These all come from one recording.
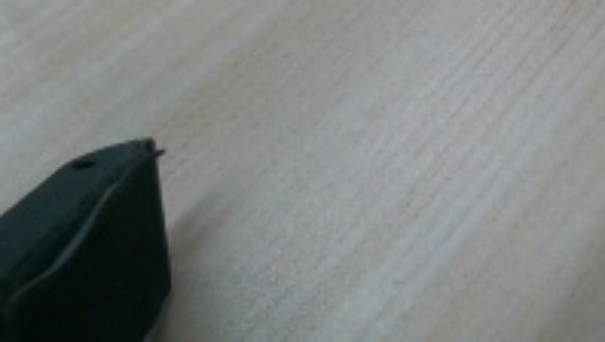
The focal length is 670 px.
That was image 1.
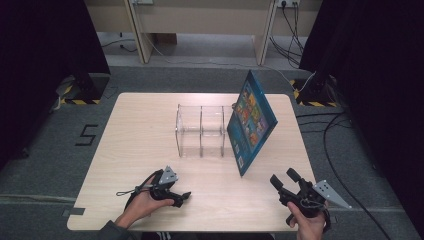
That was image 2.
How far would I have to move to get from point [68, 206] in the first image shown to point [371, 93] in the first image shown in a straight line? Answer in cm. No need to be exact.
6 cm

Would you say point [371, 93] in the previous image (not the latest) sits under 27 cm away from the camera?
yes

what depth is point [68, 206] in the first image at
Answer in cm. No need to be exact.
8 cm

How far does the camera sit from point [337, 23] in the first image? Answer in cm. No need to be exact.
13 cm

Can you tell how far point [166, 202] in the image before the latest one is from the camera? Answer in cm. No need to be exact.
11 cm

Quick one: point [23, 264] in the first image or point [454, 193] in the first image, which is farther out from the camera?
point [454, 193] in the first image

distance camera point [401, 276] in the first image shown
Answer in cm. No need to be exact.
11 cm

